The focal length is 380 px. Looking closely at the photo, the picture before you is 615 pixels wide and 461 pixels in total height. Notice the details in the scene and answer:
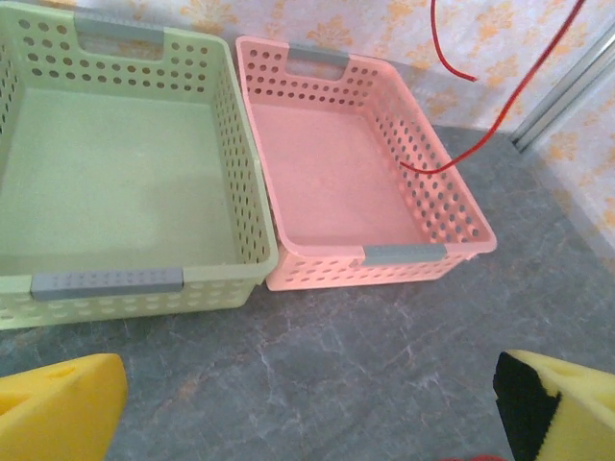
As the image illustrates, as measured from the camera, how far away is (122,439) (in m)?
0.244

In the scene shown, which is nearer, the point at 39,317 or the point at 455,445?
the point at 39,317

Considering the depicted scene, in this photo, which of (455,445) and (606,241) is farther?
(606,241)

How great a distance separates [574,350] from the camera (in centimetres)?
41.0

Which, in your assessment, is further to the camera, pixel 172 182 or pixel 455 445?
pixel 172 182

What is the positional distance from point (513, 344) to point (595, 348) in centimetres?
11.7

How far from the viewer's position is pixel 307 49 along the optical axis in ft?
1.479

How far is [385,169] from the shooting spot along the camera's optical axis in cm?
48.8

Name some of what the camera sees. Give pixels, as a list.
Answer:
- hanging red cable (520, 86)

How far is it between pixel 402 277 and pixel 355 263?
0.313ft

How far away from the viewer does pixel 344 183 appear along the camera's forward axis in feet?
1.470

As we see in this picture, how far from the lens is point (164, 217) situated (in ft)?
1.139

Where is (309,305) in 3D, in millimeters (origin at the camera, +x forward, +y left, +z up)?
(343, -6, -68)

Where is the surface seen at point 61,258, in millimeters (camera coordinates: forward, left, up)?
(296, 191, -22)

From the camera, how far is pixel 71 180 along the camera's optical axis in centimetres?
34.0

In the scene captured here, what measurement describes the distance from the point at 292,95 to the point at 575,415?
0.477m

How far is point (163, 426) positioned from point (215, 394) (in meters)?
0.040

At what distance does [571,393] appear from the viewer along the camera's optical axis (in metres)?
0.068
